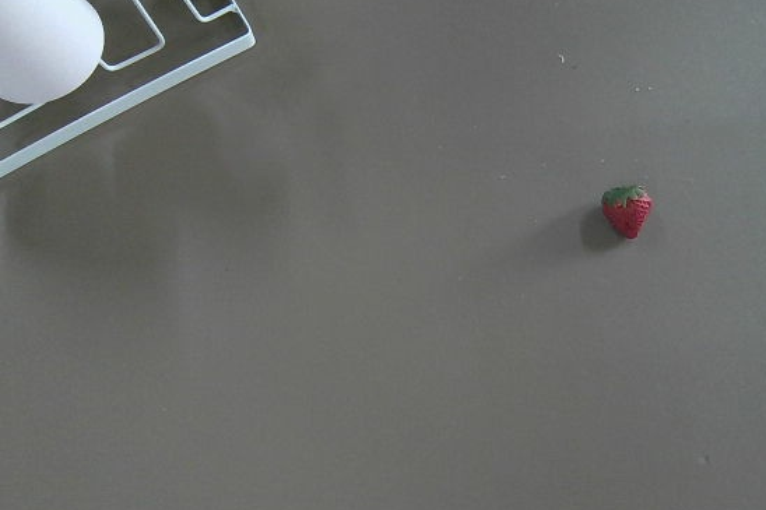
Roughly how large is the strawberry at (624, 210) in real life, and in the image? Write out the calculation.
Actual span ≈ 3.0 cm
Opposite edges: (609, 222), (647, 195)
Span in pixels = √((647 - 609)² + (222 - 195)²) = 47 px
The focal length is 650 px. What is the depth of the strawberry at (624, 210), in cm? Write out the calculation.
Distance = focal length × actual span / span in pixels = 650 × 3.0 / 47 = 41.5 cm
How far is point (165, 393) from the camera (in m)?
0.417
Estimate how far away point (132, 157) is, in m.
0.448
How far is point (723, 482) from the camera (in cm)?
42.8
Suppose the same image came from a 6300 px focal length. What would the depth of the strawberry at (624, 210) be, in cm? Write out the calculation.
Distance = focal length × actual span / span in pixels = 6300 × 3.0 / 47 = 402.1 cm
